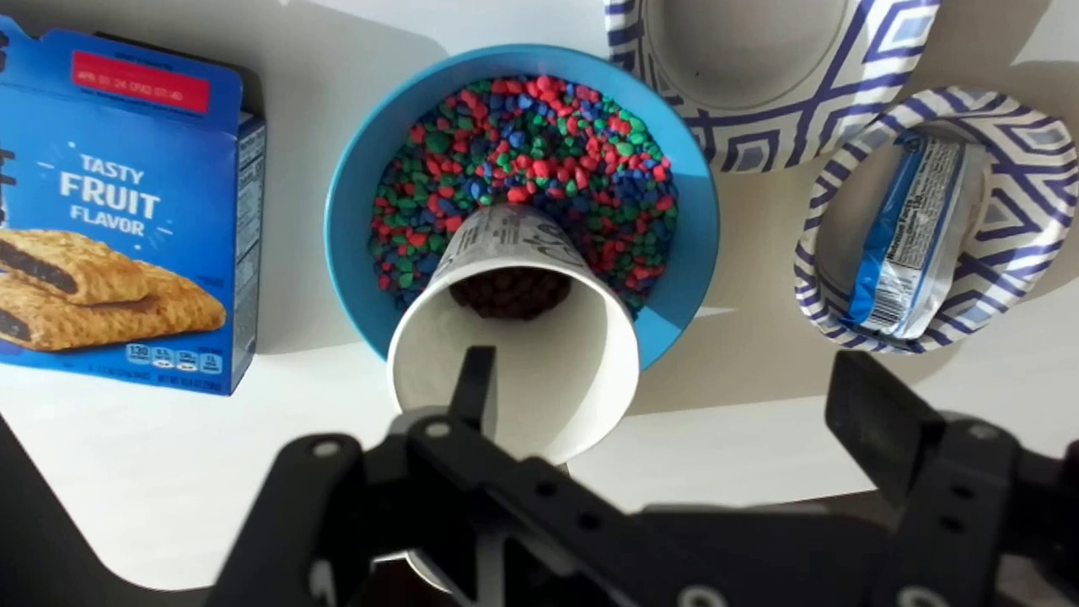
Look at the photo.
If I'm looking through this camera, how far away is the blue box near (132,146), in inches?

Looks like 10.4 inches.

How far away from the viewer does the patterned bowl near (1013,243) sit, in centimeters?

It's roughly 34.5 centimeters from the lens.

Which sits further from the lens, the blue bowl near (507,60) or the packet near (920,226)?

The more distant is the packet.

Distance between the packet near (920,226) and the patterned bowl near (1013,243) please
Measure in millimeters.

~63 millimeters

